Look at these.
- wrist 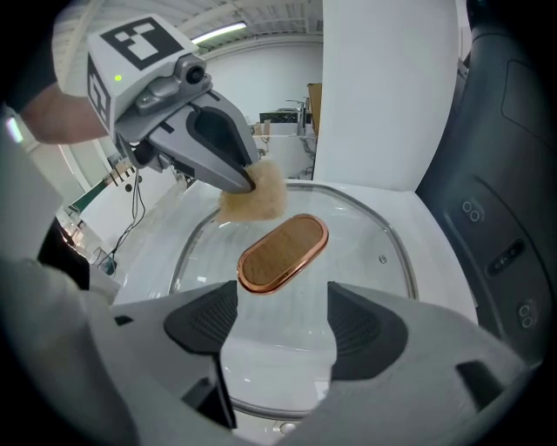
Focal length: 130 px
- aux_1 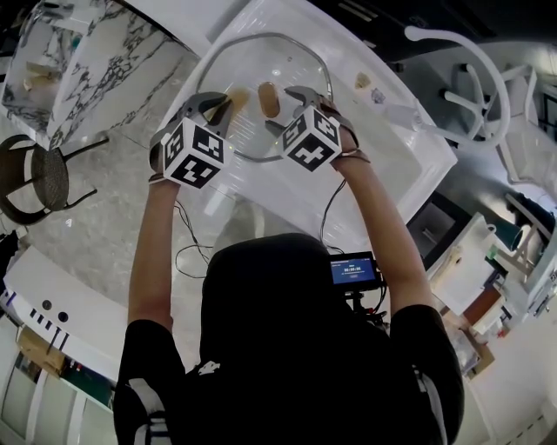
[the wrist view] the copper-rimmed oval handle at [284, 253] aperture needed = 36 mm
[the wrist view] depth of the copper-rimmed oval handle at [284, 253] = 89 mm
